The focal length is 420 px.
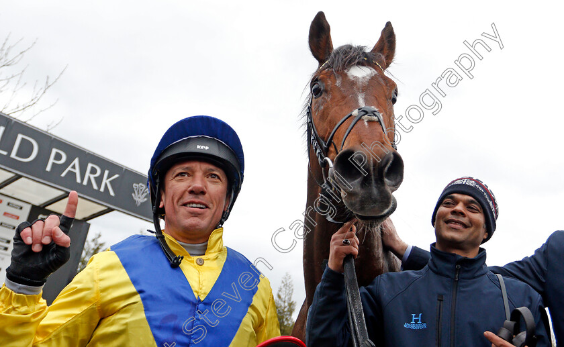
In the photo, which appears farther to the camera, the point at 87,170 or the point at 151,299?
the point at 87,170

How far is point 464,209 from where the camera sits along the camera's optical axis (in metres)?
2.60

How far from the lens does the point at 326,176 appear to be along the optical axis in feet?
9.87

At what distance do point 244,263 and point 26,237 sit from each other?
1261 mm

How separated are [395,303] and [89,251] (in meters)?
27.3

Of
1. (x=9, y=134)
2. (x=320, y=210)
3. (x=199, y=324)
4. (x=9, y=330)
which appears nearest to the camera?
(x=9, y=330)

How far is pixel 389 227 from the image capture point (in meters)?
3.48

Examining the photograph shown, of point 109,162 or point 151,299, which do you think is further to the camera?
point 109,162

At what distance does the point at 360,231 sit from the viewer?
2.98 m

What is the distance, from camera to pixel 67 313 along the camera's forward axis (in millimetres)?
1948

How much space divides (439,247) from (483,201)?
0.40 metres

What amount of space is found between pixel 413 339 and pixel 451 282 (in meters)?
0.40

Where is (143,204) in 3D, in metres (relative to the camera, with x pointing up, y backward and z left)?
(-0.69, -9.36, 3.09)

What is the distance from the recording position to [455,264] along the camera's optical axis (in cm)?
238

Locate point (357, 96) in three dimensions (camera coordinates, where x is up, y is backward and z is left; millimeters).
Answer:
(538, -2922, -526)

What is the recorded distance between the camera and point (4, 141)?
7.35 meters

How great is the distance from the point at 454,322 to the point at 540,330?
0.45m

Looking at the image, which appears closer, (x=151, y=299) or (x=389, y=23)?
(x=151, y=299)

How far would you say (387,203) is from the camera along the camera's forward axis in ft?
7.36

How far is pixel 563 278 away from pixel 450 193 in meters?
0.82

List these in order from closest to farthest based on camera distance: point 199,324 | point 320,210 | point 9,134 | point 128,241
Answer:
point 199,324
point 128,241
point 320,210
point 9,134

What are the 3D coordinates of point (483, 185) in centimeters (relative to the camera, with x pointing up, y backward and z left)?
(-8, -273, -131)

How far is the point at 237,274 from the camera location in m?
2.47
